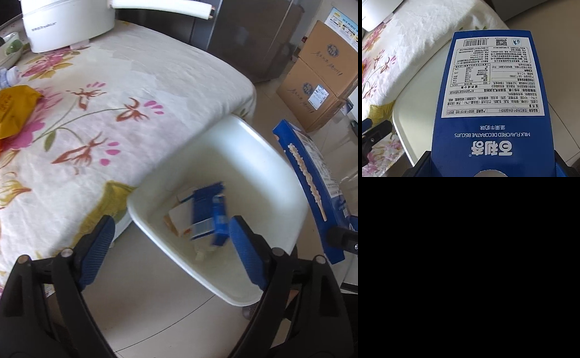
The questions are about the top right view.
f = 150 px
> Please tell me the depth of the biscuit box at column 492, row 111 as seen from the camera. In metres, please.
0.107m
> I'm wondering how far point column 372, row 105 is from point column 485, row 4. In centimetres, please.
27.1cm
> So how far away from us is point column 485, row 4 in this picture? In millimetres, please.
236mm
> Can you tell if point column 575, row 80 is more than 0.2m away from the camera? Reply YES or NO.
YES
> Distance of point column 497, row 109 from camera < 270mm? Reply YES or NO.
YES
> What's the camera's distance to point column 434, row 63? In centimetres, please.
27.5cm
